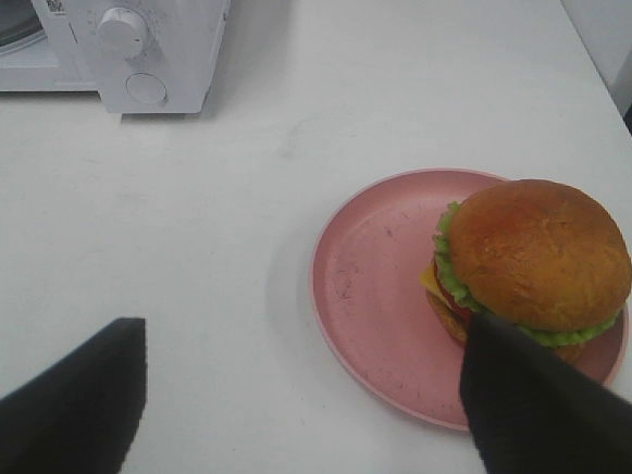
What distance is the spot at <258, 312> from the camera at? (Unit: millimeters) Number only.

401

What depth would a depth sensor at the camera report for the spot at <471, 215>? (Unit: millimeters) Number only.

327

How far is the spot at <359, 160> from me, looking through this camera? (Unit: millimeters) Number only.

496

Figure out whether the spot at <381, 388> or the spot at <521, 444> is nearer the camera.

spot at <521, 444>

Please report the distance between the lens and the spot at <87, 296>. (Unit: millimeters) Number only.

413

